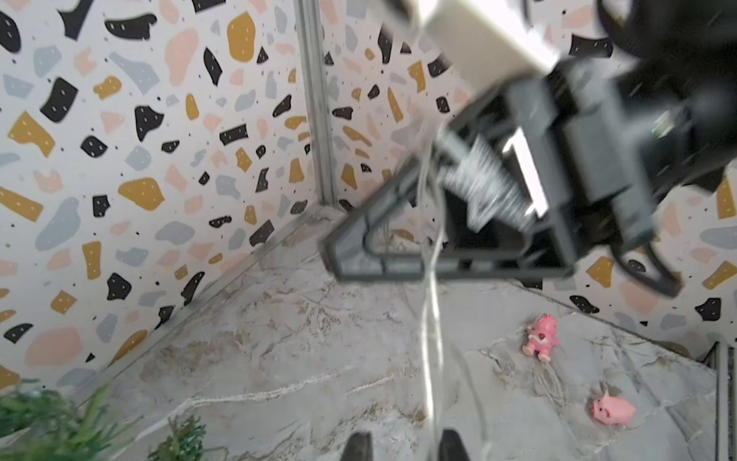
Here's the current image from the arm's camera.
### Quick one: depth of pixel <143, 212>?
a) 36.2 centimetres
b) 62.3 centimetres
b

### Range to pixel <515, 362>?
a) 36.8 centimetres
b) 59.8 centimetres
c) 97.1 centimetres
b

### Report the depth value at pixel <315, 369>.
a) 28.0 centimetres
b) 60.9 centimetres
b

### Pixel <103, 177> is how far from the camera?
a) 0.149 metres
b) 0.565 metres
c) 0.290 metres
b

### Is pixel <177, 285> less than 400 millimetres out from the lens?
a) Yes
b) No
b

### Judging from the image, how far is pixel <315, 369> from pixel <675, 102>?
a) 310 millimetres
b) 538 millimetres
b

